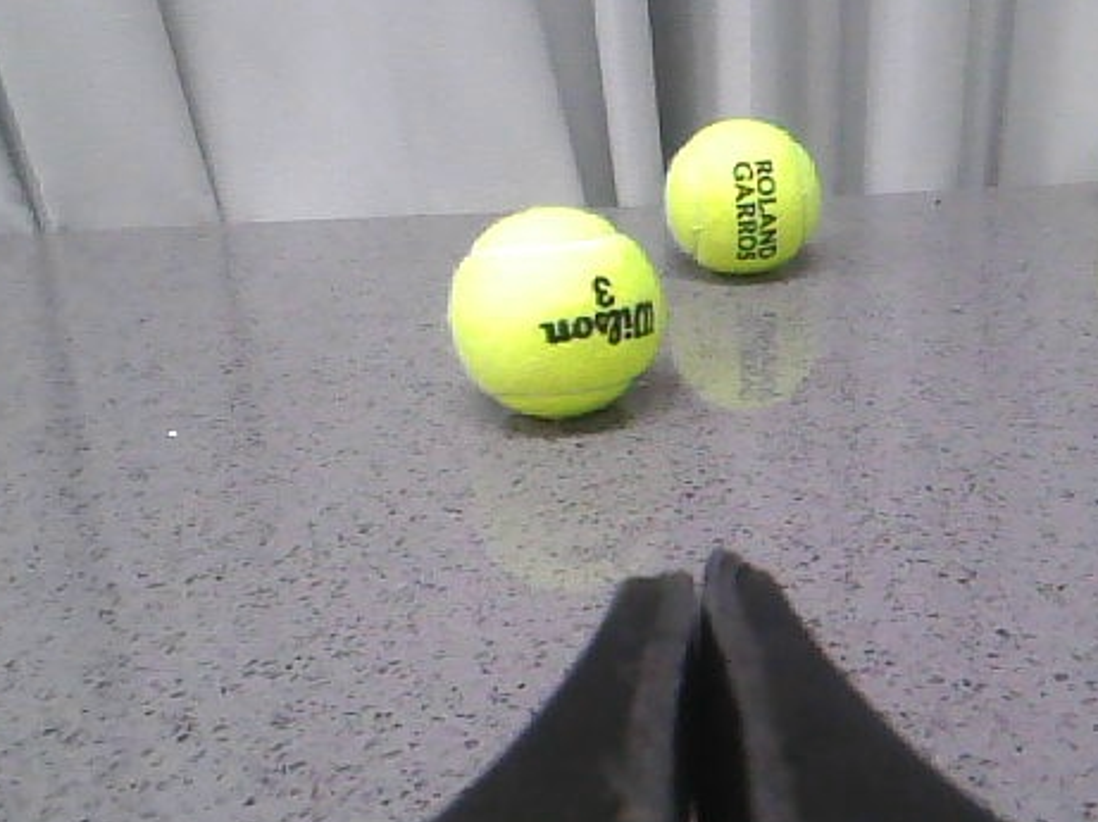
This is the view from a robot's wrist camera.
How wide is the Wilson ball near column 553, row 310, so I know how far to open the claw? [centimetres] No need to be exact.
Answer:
Looks like 7 centimetres.
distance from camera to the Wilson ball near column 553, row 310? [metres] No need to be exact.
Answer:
Approximately 0.35 metres.
